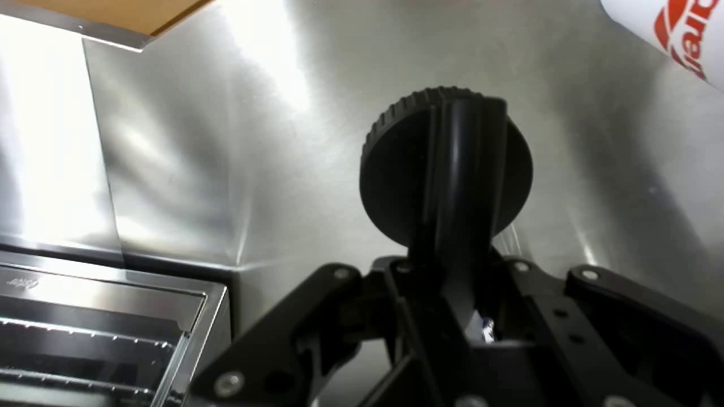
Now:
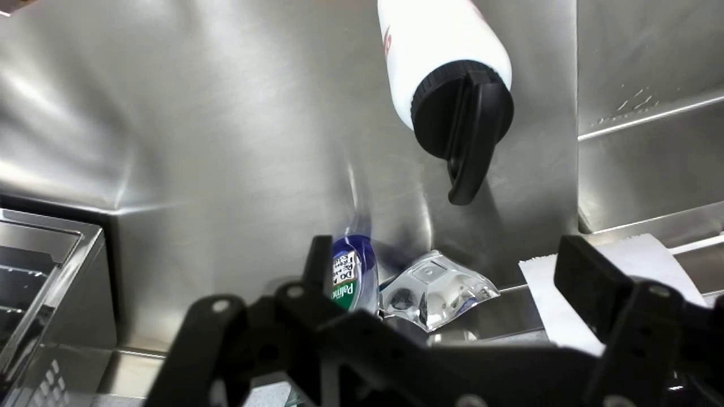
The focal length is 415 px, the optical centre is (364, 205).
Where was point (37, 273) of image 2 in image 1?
[163, 344]
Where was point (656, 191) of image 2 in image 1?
out of view
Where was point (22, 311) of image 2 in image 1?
[151, 391]
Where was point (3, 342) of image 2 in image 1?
out of view
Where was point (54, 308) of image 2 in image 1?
[184, 387]
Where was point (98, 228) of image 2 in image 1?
[223, 287]
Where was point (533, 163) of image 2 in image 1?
out of view
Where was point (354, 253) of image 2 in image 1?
hidden
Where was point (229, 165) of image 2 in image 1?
hidden
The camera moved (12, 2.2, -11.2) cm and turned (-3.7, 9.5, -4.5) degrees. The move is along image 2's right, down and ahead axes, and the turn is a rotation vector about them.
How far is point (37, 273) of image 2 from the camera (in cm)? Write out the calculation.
Match in image 1: (163, 344)
Lens distortion: small
Without the rotation = (163, 344) rotated by (3.7, -9.5, 4.5) degrees = (64, 307)
Disparity in y = 307 - 273 = 34 px
Pixels from centre = 307 - 205 = 102 px
Depth = (focal length * move down - pixels from centre * move ahead) / disparity = (415 * 2.2 - 102 * (-11.2)) / 34 = (913 - (-1142.4)) / 34 = 2055.4 / 34 = 60.5 cm
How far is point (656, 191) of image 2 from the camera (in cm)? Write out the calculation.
Match in image 1: out of view, so can't triangulate
Depth by eye: about 69.9 cm
